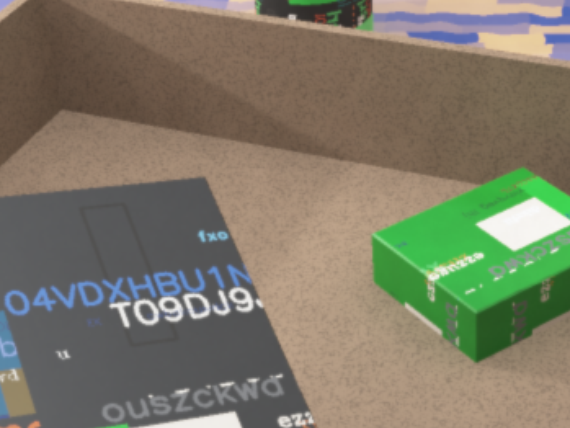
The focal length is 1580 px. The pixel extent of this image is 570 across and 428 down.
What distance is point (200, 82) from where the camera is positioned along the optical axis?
0.807 m

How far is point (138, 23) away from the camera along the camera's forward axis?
0.803 m

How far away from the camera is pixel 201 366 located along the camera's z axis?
49.3 cm

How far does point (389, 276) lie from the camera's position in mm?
691

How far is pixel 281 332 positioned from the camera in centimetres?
68.2

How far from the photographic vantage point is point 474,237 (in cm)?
68.3

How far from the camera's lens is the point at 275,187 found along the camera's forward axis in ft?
2.554

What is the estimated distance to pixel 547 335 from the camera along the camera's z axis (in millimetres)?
667
